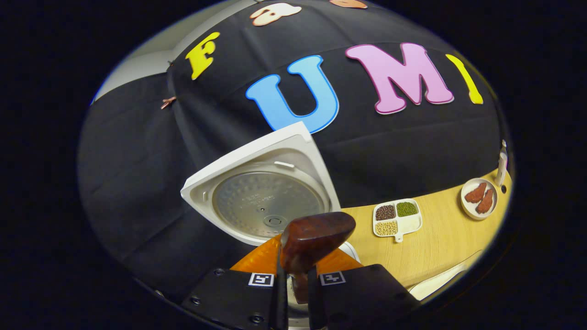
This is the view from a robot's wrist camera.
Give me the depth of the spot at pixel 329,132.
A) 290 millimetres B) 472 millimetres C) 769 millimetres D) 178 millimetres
B
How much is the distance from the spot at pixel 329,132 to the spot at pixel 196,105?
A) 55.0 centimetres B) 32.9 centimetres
A
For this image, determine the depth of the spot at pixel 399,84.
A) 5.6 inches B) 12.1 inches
B
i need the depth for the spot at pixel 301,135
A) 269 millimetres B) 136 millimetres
B
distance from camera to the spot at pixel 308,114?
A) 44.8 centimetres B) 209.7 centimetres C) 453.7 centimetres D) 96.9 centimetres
A
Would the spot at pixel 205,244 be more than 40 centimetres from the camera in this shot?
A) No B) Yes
B
